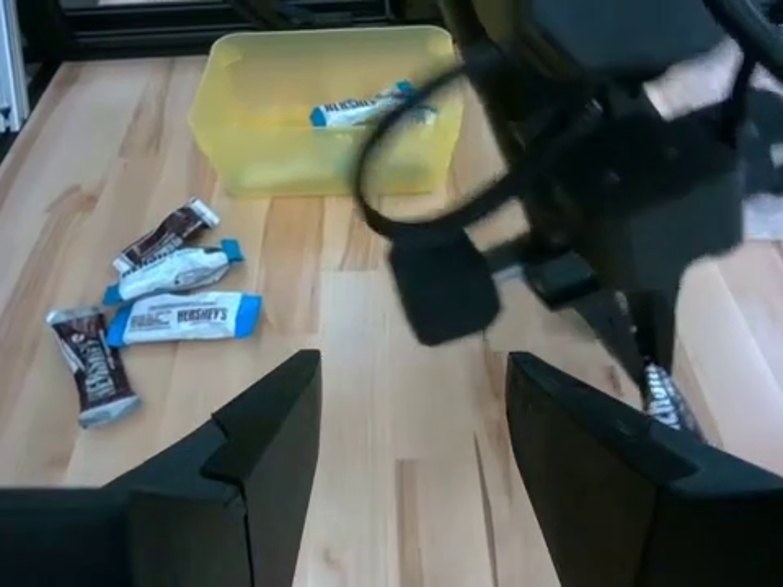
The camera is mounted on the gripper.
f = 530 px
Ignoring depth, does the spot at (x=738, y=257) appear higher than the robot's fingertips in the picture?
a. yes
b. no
a.
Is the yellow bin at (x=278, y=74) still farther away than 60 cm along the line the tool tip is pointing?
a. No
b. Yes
a.
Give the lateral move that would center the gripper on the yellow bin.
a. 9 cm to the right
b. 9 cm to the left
b.
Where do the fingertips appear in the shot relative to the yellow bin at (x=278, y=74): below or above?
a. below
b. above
a.
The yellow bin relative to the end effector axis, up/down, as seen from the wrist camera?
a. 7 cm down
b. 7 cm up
b.
